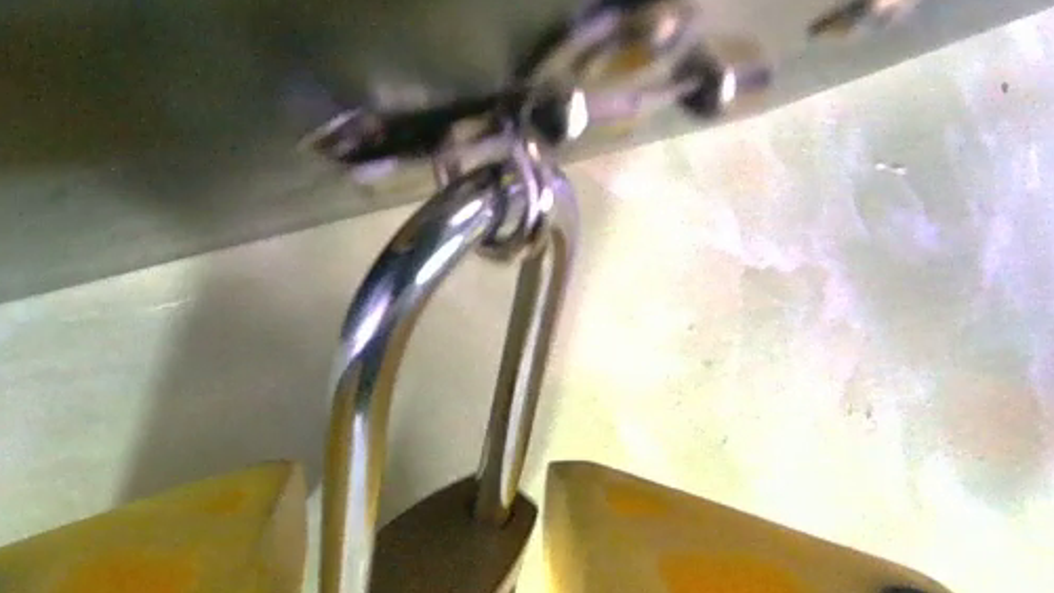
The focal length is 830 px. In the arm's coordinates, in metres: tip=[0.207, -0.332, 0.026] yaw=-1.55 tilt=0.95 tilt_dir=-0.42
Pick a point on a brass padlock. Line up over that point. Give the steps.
Brass padlock: pixel (436, 591)
Spot straight below the gripper: (423, 451)
Error right in the picture ≈ -0.005 m
Error up in the picture ≈ -0.013 m
Picture right, in the arm's axes = (cos(yaw), sin(yaw)) = (cos(-1.55), sin(-1.55)) = (0.021, -1.000)
Picture up, in the arm's axes = (-sin(yaw), cos(yaw)) = (1.000, 0.021)
Move = error right · picture right + error up · picture up = -0.005 · (0.021, -1.000) + (-0.013) · (1.000, 0.021) = (-0.013, 0.005) m
New position = tip + move = (0.207, -0.332) + (-0.013, 0.005) = (0.194, -0.327) m
Length of the move = √((-0.013)² + 0.005²) = 0.014 m
Lined up already (within 0.02 m)? 0.014 < 0.02, so yes
